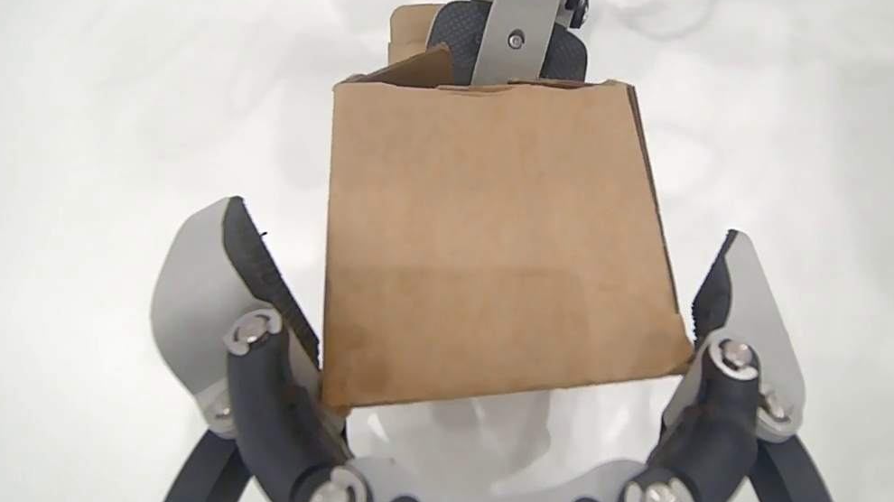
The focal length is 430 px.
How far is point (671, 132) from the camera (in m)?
0.22
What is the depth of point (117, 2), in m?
0.21
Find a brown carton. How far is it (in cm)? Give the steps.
Pixel: (496, 251)
Edges: (328, 236), (654, 200)
Span in pixels = √((654 − 328)² + (236 − 200)²) = 328 px
Real span ≈ 8.2 cm
Depth = focal length × real span ÷ span in pixels = 430 × 8.2 ÷ 328 = 10.7 cm
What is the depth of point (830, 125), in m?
0.23
